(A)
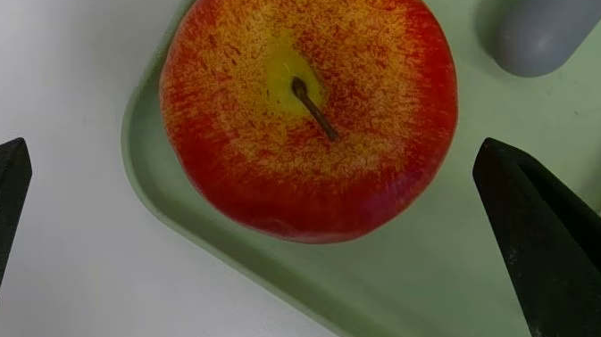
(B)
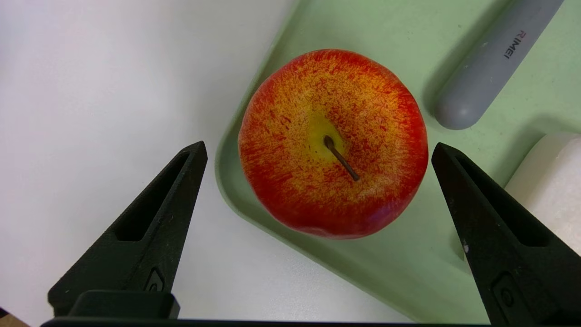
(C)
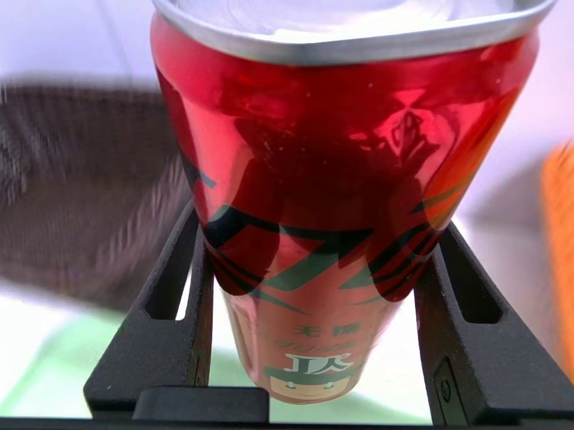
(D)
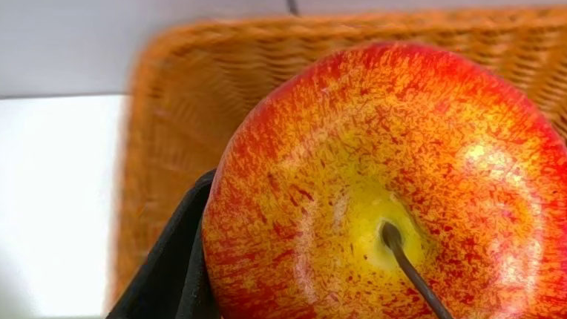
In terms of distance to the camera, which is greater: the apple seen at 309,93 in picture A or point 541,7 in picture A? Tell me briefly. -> Point 541,7 in picture A is deeper.
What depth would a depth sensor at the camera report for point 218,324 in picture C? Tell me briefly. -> Its depth is about 28.9 centimeters.
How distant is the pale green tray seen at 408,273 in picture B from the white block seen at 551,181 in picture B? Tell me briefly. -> It's about 8.6 centimeters.
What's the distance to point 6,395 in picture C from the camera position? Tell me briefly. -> Somewhere near 26.7 centimeters.
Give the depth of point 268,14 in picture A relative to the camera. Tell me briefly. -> Around 13.9 centimeters.
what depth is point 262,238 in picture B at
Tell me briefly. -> Point 262,238 in picture B sits about 18.7 centimeters away.
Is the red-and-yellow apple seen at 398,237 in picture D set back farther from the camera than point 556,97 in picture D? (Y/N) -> N
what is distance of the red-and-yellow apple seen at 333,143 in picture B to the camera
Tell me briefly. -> Roughly 11.3 centimeters.
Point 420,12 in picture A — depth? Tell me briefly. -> 14.0 centimeters from the camera.
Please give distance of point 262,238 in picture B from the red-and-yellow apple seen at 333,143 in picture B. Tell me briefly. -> Best guess: 9.9 centimeters.
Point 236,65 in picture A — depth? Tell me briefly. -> Close to 13.9 centimeters.
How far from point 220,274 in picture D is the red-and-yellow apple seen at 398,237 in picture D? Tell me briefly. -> Roughly 3.1 centimeters in a straight line.
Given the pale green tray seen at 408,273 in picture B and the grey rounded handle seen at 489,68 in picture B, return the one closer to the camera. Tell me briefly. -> It's the grey rounded handle.
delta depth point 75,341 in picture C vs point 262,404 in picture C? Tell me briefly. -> About 22.7 centimeters.
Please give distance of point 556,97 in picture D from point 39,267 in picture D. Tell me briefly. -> Estimated: 36.4 centimeters.
